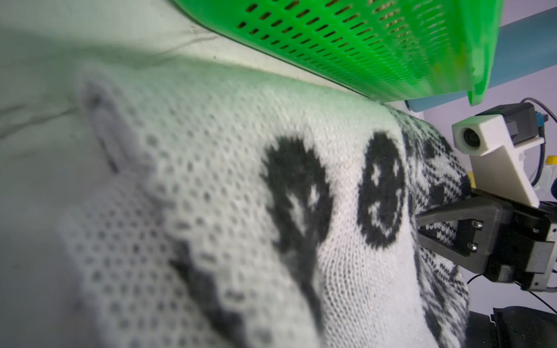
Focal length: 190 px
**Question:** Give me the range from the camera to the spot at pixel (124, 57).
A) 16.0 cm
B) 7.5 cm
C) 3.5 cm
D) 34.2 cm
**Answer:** B

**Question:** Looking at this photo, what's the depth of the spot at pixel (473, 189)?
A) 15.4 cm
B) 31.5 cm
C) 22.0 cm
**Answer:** C

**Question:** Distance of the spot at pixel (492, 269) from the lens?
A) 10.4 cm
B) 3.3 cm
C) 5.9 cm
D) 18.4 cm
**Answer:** D

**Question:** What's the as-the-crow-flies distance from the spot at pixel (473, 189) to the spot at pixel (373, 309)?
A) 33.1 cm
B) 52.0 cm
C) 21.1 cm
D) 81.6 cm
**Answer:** C

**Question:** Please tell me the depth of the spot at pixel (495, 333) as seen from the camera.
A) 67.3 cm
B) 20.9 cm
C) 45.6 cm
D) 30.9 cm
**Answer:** D

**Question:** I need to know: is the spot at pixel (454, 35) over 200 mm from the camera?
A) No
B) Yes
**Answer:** A

